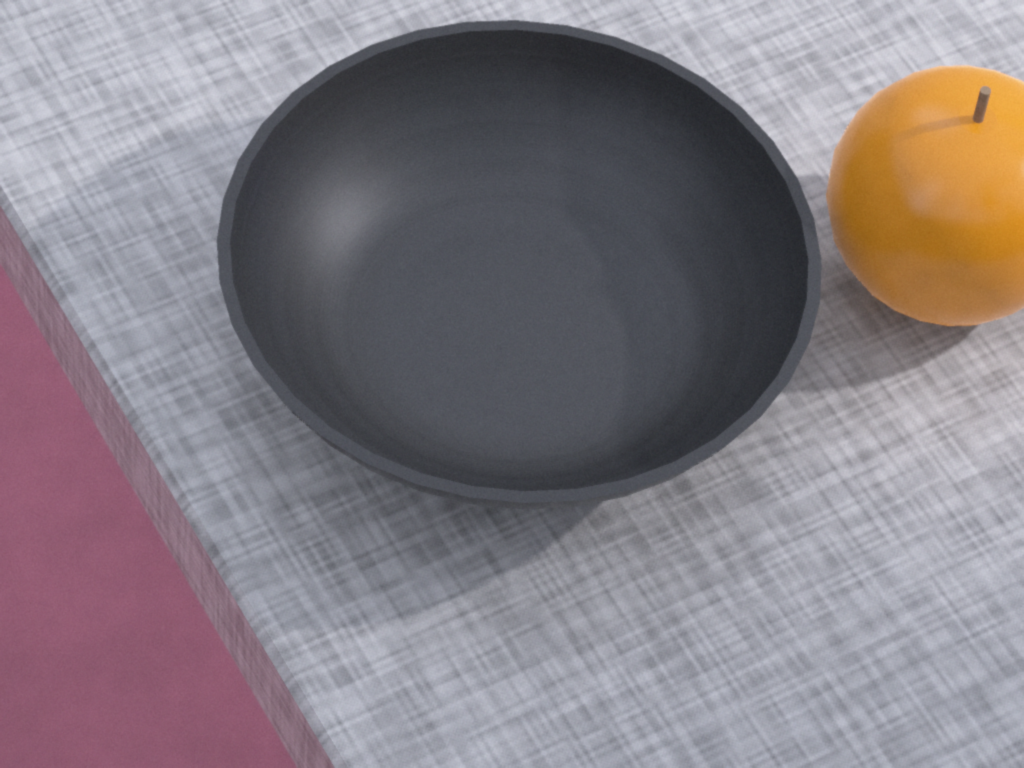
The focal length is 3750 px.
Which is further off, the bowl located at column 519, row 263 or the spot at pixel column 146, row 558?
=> the spot at pixel column 146, row 558
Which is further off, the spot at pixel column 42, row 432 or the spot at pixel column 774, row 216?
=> the spot at pixel column 42, row 432
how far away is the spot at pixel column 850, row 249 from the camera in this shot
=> 0.860 metres
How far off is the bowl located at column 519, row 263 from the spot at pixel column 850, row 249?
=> 0.078 metres
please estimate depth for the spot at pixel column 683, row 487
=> 0.851 metres
